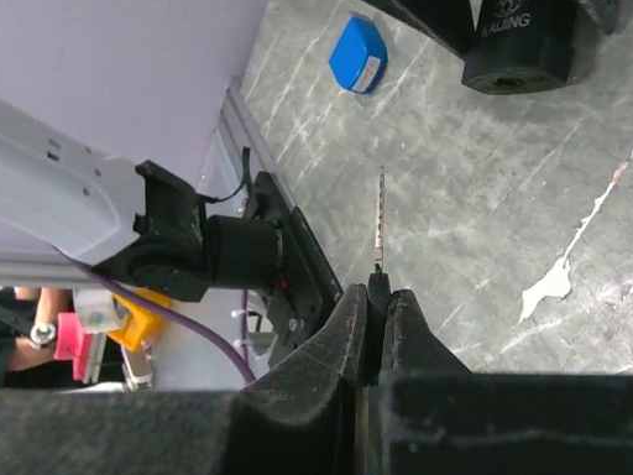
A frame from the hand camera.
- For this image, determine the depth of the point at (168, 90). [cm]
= 68.2
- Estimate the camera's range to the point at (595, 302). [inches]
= 8.4
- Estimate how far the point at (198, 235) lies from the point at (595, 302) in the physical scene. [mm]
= 300
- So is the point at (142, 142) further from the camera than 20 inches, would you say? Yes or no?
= Yes.
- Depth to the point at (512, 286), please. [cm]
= 25.5
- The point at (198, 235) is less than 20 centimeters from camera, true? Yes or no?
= No.
